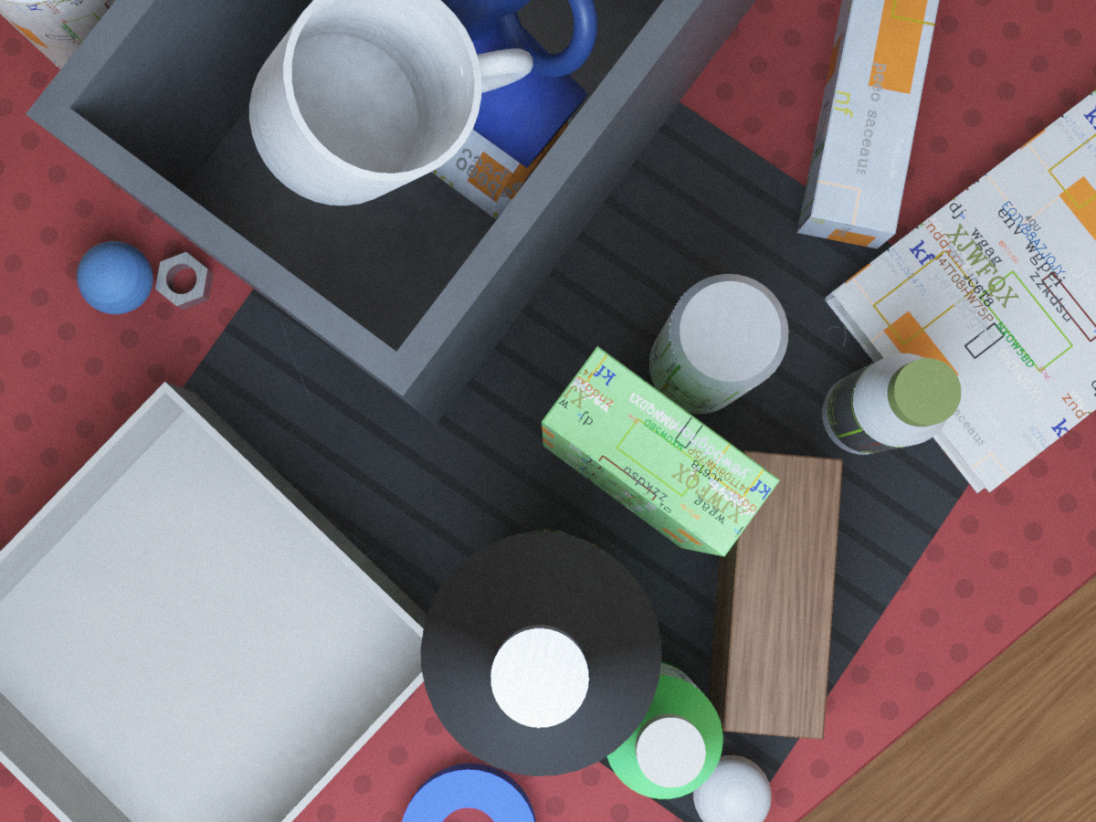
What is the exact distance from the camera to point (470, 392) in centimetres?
74.4

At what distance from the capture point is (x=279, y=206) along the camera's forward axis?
74.9cm

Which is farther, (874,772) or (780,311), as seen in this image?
(874,772)

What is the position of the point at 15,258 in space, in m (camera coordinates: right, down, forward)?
(-0.290, -0.083, 0.752)

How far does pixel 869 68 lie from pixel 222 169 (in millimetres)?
348

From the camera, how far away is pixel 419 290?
74.6 cm

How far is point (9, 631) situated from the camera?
731 millimetres

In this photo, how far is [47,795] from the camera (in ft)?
2.203

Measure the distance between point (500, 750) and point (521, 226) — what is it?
218 mm

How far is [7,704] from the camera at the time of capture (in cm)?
72.3

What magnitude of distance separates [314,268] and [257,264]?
17.0cm

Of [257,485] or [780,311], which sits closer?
[780,311]

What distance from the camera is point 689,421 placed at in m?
0.559

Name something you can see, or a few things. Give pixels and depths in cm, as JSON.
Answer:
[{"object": "bottle", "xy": [890, 404], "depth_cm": 62.5}, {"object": "mug", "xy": [371, 96], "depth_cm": 63.0}]

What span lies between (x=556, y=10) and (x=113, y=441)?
1.084ft

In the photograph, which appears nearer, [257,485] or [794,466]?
[794,466]

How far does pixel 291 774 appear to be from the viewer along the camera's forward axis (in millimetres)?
725

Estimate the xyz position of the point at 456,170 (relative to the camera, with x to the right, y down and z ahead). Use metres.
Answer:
(-0.046, -0.122, 0.698)
